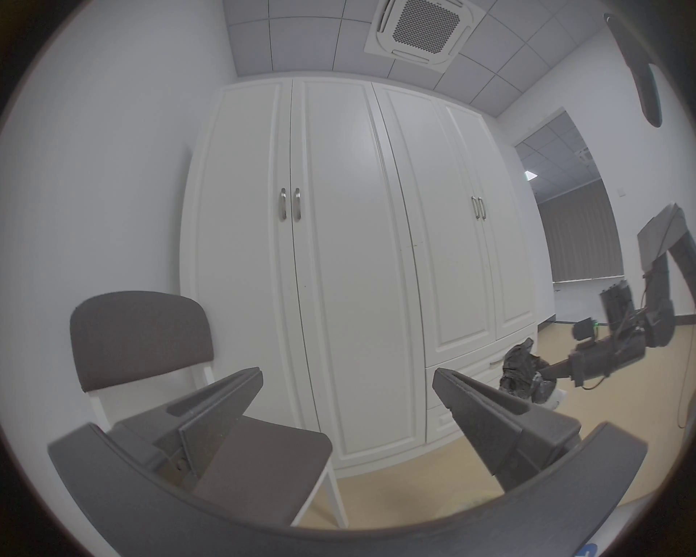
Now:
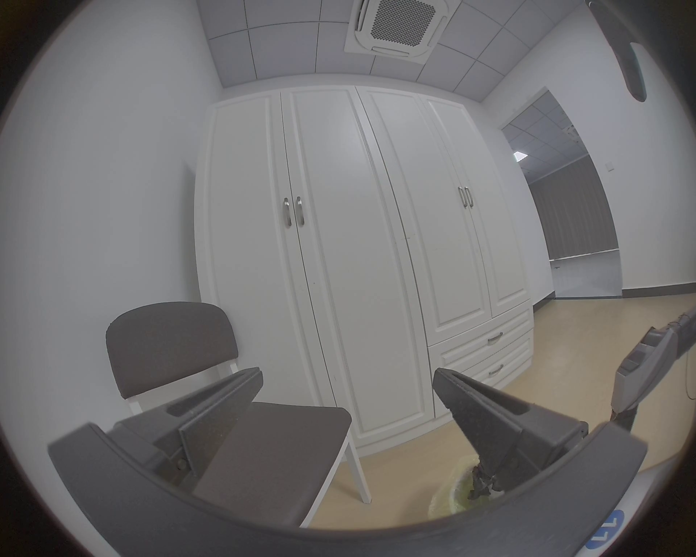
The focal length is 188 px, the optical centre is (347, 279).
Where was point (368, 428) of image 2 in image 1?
[352, 450]
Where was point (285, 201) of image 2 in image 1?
[282, 192]
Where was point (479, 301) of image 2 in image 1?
[484, 321]
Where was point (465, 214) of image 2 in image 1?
[476, 226]
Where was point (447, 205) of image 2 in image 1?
[459, 215]
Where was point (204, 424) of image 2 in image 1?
on the gripper
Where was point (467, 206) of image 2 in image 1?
[479, 217]
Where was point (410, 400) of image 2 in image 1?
[400, 424]
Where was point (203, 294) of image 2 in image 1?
[183, 287]
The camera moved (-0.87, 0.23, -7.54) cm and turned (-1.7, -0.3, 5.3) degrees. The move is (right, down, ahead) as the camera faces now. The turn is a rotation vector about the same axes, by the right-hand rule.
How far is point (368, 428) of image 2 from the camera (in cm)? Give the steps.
Same point in image 1: (352, 450)
Lens distortion: too large to triangulate
Depth by eye ≈ 63.7 cm
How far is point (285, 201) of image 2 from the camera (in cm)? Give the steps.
Same point in image 1: (282, 192)
Lens distortion: too large to triangulate
Depth by eye ≈ 63.7 cm
